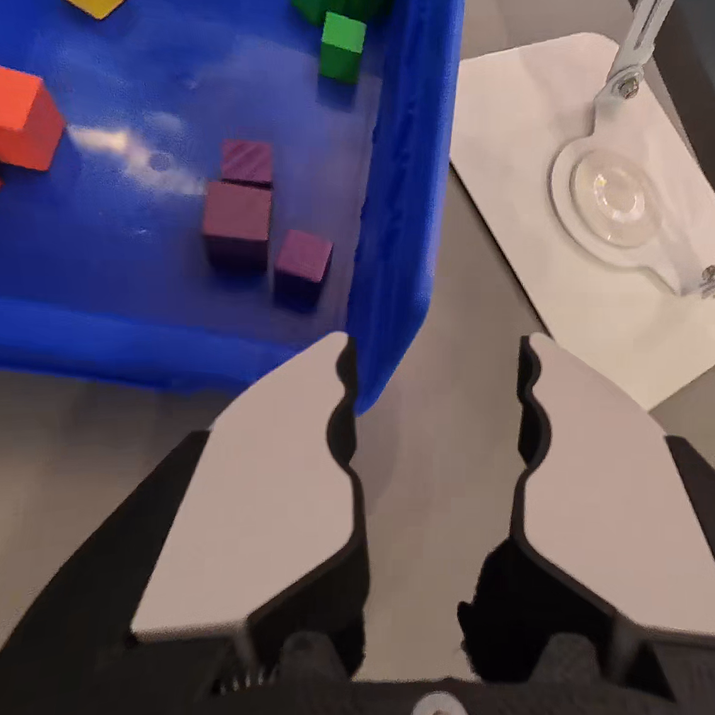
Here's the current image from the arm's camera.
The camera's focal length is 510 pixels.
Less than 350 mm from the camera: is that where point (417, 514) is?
yes
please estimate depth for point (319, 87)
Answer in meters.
around 0.28 m
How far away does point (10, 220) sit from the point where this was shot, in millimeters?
around 232 mm
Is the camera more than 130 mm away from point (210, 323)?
yes
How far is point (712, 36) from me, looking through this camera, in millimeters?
around 351 mm
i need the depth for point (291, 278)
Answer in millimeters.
around 224 mm
